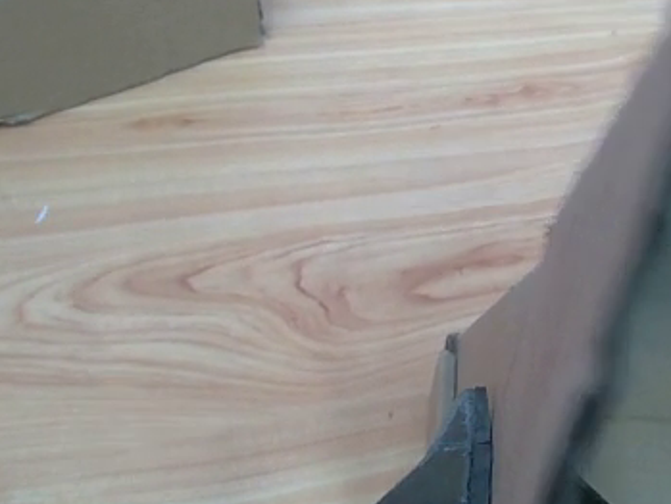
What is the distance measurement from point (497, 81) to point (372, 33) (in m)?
0.058

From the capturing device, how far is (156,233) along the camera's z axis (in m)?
0.330

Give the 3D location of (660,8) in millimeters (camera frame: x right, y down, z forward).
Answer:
(157, -119, 389)

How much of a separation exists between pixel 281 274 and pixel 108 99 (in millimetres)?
99

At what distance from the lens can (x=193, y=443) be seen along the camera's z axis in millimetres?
299

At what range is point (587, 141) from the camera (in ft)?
1.168

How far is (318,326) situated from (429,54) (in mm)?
134

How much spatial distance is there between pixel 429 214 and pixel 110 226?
0.120 metres

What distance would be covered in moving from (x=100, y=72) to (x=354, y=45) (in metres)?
0.102

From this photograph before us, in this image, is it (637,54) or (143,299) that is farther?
(637,54)

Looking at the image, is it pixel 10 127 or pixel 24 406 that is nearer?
pixel 24 406

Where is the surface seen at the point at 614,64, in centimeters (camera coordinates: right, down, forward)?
(12.8, -8.7, 37.4)

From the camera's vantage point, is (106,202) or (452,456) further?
(106,202)

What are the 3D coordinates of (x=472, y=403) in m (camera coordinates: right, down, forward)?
(0.023, 0.025, 0.135)

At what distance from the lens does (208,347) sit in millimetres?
313

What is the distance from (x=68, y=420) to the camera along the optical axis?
301mm

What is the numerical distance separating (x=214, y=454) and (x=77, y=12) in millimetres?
158

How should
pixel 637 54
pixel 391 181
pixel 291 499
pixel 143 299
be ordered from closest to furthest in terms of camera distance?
pixel 291 499, pixel 143 299, pixel 391 181, pixel 637 54

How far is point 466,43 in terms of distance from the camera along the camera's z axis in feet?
1.226

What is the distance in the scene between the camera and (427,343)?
1.037ft

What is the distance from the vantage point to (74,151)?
34.2cm

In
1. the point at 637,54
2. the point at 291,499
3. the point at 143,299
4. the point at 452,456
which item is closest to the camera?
the point at 452,456

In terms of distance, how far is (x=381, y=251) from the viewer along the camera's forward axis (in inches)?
13.02
